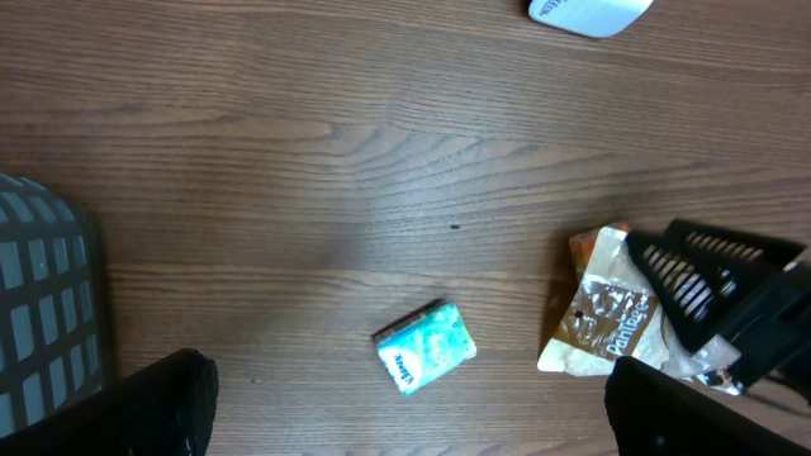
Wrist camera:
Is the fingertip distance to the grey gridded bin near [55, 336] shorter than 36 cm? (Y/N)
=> Y
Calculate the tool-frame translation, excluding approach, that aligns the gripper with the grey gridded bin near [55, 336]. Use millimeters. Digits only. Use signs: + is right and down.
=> -201, +85
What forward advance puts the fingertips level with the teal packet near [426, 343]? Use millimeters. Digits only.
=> 194
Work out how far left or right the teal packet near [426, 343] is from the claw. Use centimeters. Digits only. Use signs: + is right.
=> +1.5
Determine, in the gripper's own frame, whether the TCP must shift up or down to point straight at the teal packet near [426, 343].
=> down
